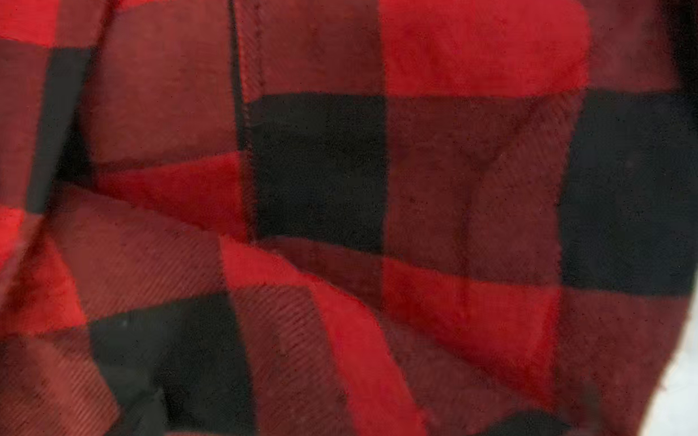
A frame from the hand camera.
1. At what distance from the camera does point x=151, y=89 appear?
about 91mm
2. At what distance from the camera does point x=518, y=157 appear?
about 99mm
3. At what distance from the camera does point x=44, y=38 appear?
about 82mm
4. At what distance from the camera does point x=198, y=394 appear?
about 89mm
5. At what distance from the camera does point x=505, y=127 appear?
about 100mm
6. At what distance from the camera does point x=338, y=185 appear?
about 101mm
